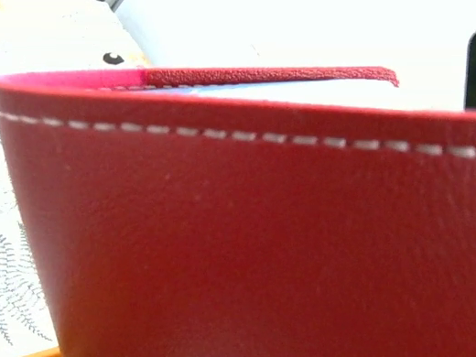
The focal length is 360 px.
- What's the camera depth reading for the red cover located at <265, 270>? A rough figure will do.
- 5cm.
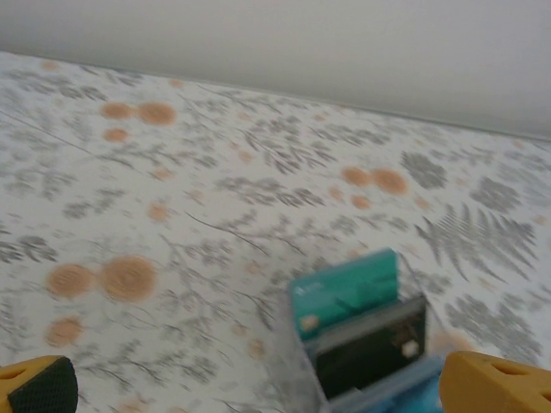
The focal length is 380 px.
- What's the camera depth reading for the teal credit card located at <340, 293>? A rough figure will do.
- 24cm.
